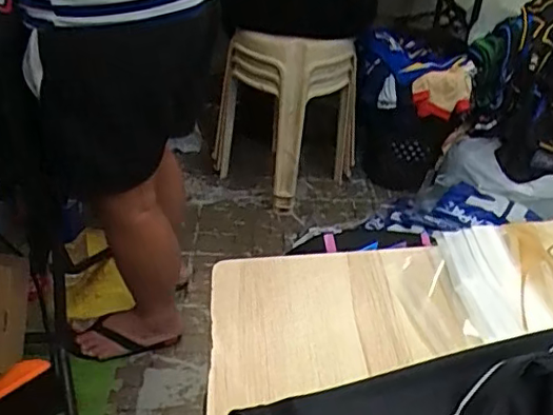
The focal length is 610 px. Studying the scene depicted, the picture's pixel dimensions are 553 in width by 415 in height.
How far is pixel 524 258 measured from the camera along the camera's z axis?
581mm

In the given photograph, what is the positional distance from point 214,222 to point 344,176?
448 millimetres

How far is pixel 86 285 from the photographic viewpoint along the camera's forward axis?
5.026 feet

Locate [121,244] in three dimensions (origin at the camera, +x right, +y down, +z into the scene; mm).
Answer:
(-302, 73, 1201)

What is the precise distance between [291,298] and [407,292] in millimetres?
109

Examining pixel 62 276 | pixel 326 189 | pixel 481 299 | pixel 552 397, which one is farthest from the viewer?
pixel 326 189

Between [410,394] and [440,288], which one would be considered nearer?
[410,394]

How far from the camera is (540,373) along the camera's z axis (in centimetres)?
42.7

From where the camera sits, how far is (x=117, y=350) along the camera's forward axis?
131.8cm

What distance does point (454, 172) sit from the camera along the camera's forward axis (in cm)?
181.0

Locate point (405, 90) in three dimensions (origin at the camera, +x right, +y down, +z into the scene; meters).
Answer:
(0.365, -0.333, 1.720)

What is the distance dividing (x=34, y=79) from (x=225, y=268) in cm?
46.3

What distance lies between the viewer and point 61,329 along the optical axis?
1312 mm

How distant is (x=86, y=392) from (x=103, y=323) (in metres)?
0.146

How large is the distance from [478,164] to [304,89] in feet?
1.950

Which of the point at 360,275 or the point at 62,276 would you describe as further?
the point at 62,276

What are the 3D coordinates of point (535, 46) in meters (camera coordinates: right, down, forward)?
(0.728, -0.452, 1.692)

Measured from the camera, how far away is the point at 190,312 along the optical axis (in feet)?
4.792

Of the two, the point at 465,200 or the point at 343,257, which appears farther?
the point at 465,200

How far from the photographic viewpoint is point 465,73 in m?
1.711

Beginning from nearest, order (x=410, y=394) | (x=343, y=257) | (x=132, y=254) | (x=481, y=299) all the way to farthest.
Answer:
(x=410, y=394), (x=481, y=299), (x=343, y=257), (x=132, y=254)

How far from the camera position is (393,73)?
5.564 ft

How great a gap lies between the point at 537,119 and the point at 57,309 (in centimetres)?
138.4
